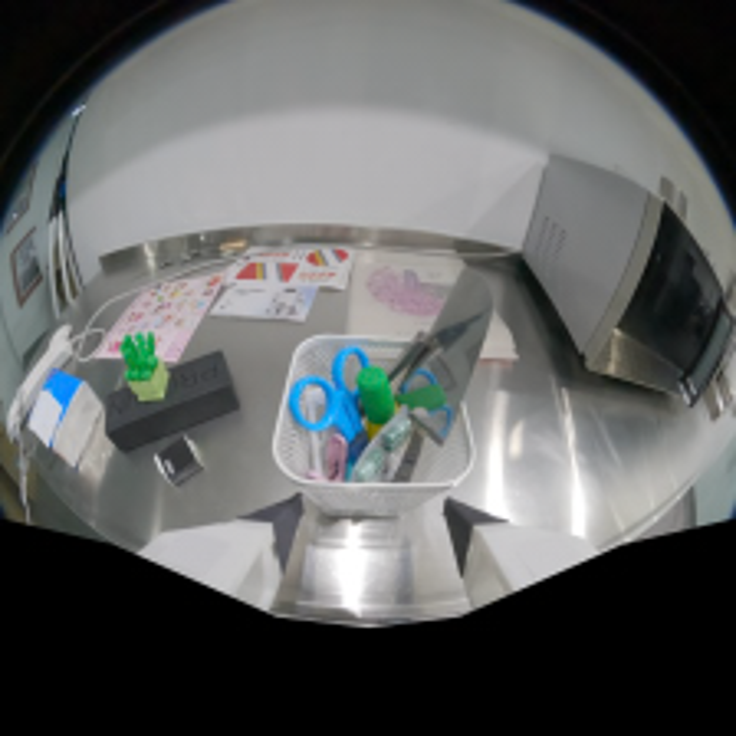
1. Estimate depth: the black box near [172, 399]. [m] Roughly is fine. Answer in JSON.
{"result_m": 0.23}
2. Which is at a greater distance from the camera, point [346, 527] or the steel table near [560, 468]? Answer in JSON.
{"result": "steel table near [560, 468]"}
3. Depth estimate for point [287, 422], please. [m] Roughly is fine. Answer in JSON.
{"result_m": 0.14}
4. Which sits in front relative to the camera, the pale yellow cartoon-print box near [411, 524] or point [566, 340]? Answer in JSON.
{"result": null}
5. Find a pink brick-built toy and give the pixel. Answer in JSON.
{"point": null}
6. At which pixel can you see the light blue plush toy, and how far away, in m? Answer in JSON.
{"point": null, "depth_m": null}
